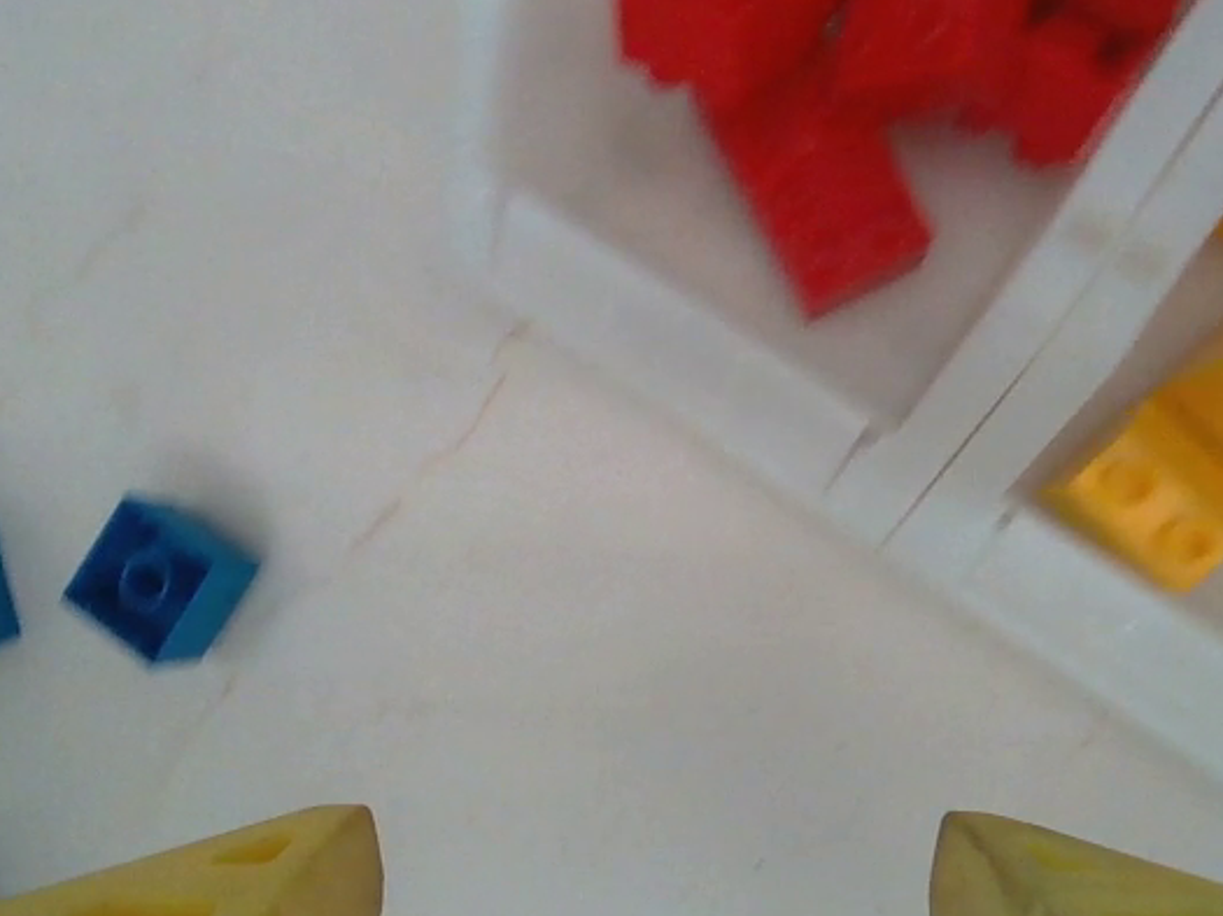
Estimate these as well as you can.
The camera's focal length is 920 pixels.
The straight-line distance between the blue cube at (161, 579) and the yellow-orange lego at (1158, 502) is 23.0 cm.
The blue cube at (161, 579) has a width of 3.7 cm.
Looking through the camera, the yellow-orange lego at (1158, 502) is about 18.2 cm away.
